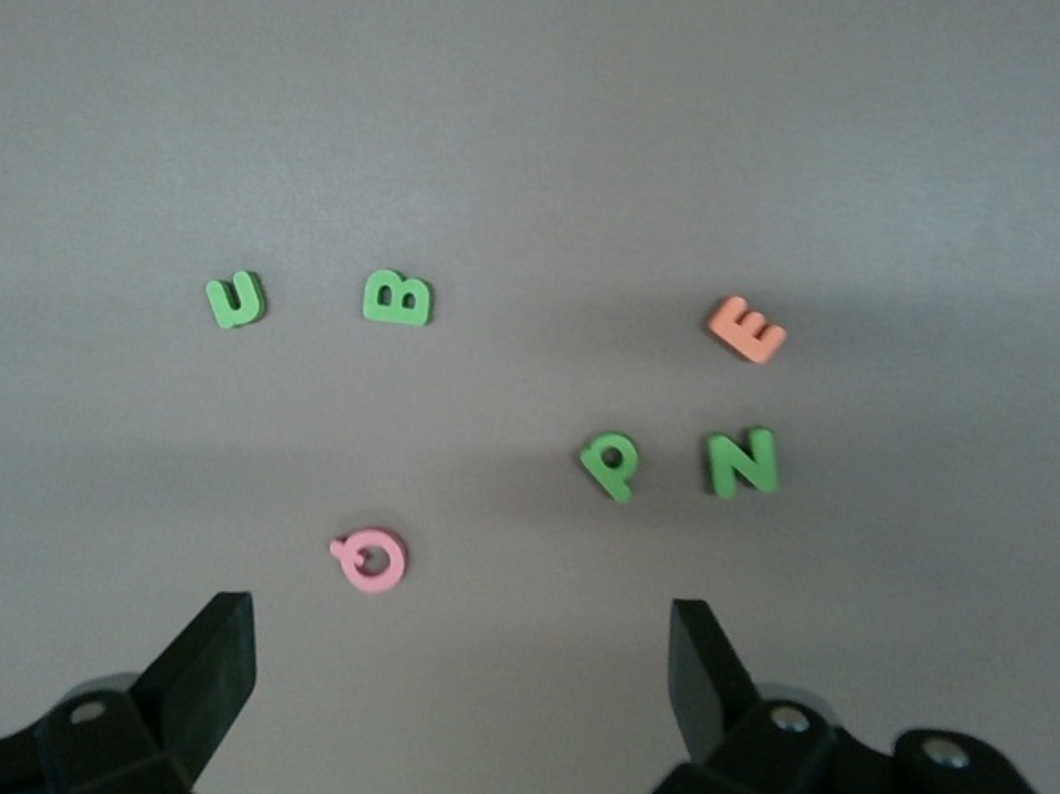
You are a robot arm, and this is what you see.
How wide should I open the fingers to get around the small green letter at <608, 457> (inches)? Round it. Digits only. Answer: 1
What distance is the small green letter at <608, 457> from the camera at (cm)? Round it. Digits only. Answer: 35
